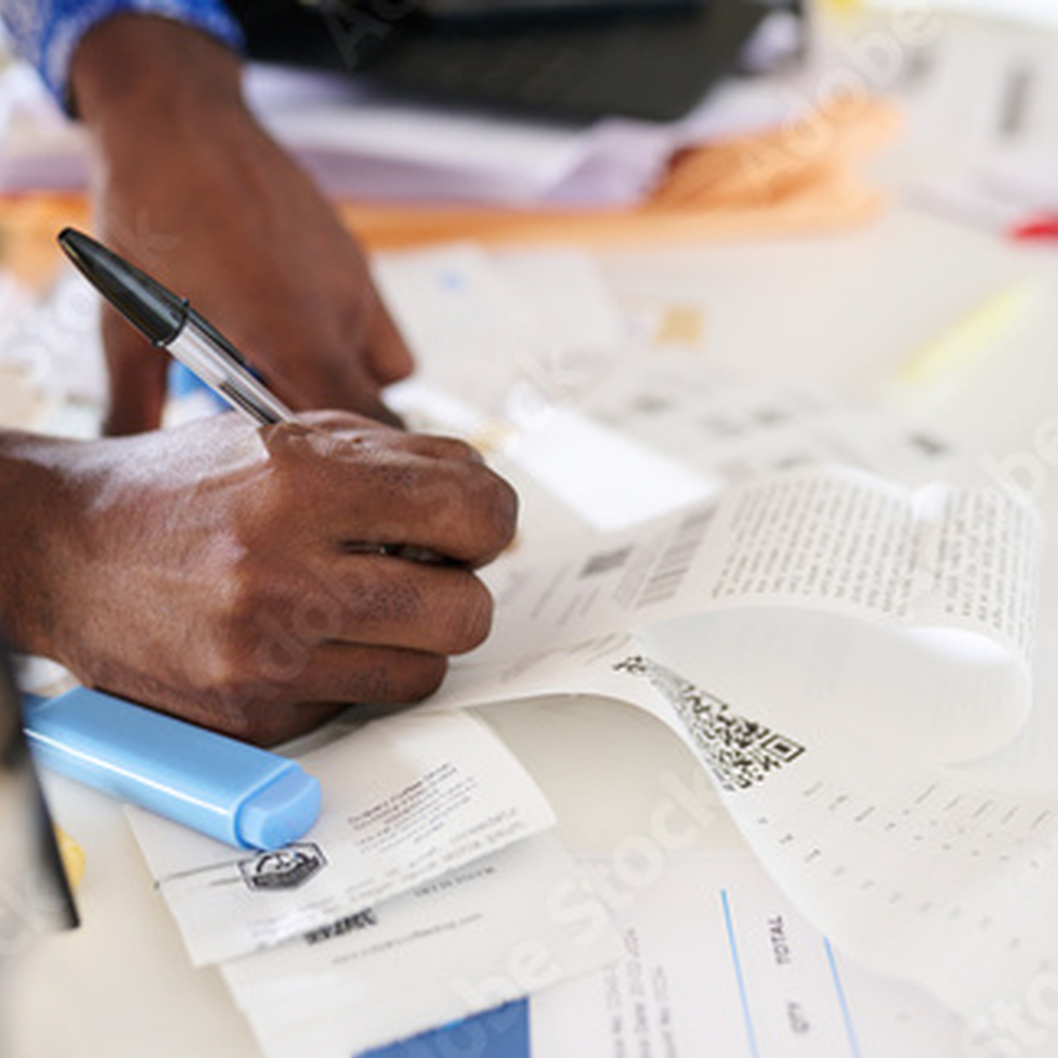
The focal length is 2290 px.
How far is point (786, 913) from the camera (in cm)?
49.8
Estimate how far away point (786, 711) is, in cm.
54.6
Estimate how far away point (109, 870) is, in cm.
51.6
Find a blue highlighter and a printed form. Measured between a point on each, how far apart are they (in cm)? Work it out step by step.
Blue highlighter: pixel (174, 769), depth: about 52.0 cm
Printed form: pixel (356, 835), depth: about 51.2 cm
Difference in the image plane: about 4.4 cm
Depth difference = 52.0 - 51.2 = 0.8 cm
Distance = sqrt(difference in the image plane^2 + depth difference^2) = sqrt(4.4^2 + 0.8^2) = 4.5 cm
